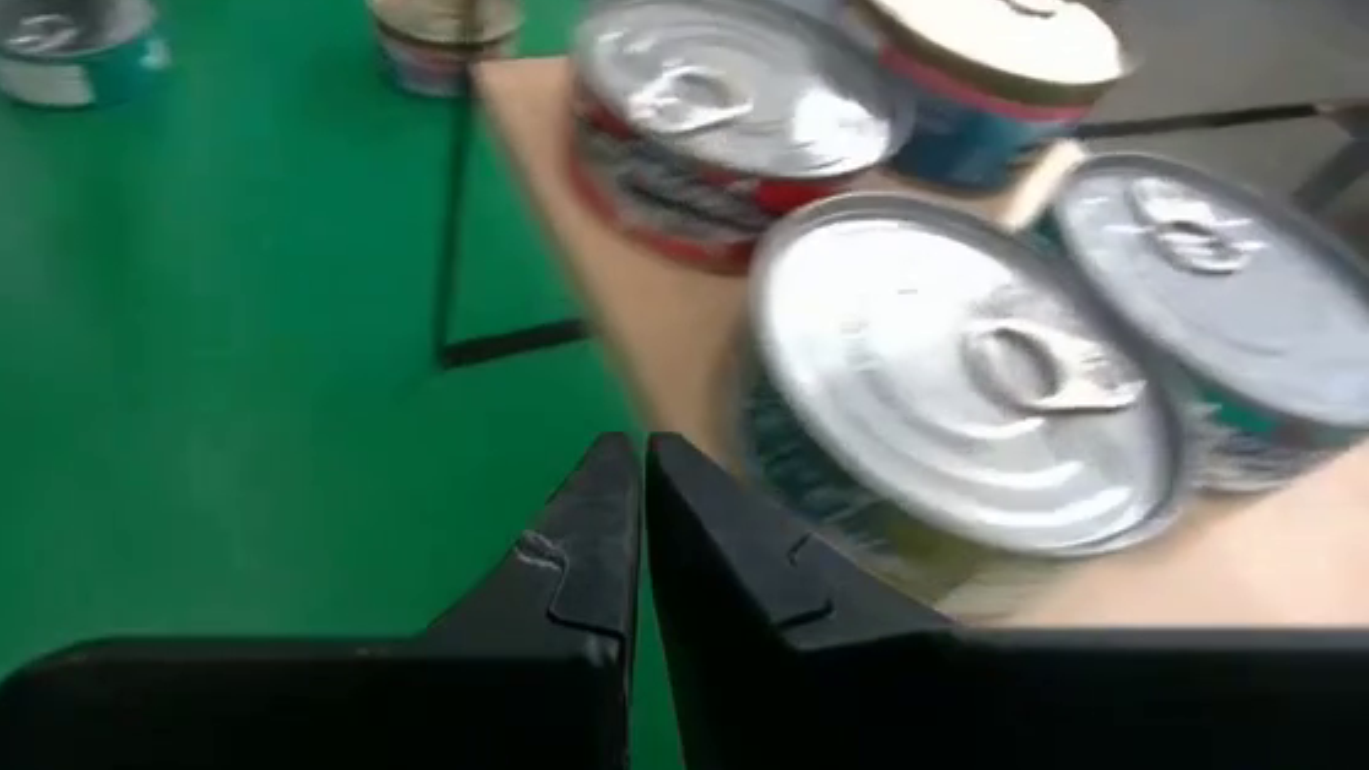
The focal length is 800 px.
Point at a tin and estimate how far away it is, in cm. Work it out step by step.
Location: (962, 415)
Opposite edges: (760, 252), (1125, 545)
Span in pixels = sqrt((1125 - 760)^2 + (545 - 252)^2) = 468 px
Physical span ≈ 7.8 cm
Depth = focal length * physical span / span in pixels = 800 * 7.8 / 468 = 13.3 cm
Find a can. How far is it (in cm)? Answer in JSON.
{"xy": [57, 20], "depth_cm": 40.0}
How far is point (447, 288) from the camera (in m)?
0.311
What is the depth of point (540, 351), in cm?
36.3
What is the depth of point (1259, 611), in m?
0.164
